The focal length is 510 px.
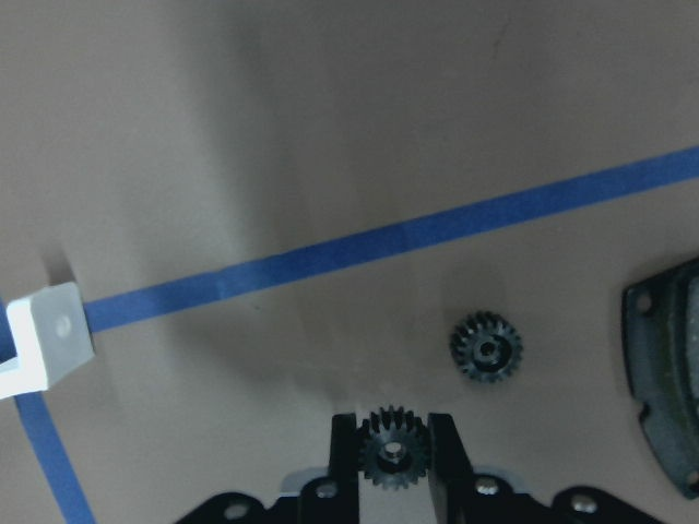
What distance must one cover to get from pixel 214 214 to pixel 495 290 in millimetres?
94

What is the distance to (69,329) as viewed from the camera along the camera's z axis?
151mm

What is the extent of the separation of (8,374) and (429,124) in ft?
0.453

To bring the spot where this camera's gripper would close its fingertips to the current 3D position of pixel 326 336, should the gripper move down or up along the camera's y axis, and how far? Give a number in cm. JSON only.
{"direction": "up", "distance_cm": 3.3}

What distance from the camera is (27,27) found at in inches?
5.57

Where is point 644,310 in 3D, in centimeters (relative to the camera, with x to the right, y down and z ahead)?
(9.8, 1.6, 16.9)

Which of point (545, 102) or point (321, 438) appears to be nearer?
point (545, 102)

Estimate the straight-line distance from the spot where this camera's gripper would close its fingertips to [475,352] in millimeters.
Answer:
40

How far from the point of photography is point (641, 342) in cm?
17.1

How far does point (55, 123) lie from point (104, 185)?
0.071 ft

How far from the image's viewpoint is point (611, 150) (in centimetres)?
16.1

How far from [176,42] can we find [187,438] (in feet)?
0.414

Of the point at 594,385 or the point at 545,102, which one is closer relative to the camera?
the point at 545,102

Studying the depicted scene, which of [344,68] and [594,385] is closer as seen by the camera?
[344,68]

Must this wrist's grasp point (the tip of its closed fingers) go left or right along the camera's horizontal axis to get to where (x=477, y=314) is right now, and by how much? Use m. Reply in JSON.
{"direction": "right", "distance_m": 0.029}

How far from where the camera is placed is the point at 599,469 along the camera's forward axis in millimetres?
187

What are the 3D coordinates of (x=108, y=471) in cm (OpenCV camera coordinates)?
(-8.3, 7.1, 17.3)

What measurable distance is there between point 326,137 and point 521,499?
109mm

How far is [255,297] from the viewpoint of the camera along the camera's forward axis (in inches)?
6.43

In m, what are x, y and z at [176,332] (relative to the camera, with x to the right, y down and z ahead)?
(-0.057, 0.022, 0.164)

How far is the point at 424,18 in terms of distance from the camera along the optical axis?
148 mm

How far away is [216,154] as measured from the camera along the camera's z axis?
153 millimetres

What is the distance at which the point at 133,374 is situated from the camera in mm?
166

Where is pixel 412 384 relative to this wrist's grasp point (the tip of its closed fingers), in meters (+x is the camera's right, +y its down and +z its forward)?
(0.008, -0.016, 0.014)
